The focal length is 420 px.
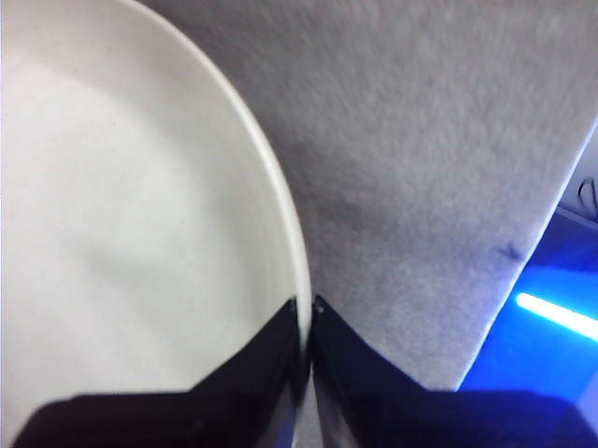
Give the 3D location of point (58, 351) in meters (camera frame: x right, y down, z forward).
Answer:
(-0.108, 0.056, 0.187)

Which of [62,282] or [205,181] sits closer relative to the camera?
[205,181]

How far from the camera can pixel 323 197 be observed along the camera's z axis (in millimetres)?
176

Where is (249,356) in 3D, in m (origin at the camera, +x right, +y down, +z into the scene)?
(-0.012, 0.029, 0.093)

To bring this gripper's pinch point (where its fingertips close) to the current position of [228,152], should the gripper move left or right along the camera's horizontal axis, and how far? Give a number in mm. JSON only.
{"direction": "left", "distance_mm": 27}

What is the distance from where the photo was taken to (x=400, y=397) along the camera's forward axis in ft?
0.19

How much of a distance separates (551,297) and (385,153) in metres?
0.11

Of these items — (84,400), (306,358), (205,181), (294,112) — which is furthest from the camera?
(294,112)

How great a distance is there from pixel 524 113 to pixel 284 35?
0.10 meters

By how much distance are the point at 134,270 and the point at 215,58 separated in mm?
96

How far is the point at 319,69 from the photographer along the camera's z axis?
17.6cm

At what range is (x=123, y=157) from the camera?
6.61 inches

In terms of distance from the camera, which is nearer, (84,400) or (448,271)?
(84,400)

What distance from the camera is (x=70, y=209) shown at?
7.04 inches

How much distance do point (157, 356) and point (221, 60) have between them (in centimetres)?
12.8

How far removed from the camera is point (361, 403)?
0.219ft

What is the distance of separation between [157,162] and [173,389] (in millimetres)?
92

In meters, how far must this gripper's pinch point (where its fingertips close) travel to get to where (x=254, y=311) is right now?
0.03

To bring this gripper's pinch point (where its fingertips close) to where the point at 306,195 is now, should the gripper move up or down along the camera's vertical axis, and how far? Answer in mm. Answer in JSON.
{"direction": "up", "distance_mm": 39}

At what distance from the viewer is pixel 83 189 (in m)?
0.18

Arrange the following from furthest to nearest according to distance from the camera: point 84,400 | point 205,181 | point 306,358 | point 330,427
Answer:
point 205,181 → point 306,358 → point 330,427 → point 84,400

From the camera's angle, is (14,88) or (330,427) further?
(14,88)

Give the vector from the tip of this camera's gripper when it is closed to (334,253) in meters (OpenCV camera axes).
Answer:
(0.012, -0.015, 0.044)

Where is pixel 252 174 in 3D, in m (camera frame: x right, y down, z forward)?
(-0.018, -0.017, 0.142)

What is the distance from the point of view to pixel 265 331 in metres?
0.10

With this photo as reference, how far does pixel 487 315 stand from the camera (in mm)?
167

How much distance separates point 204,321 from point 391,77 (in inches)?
4.84
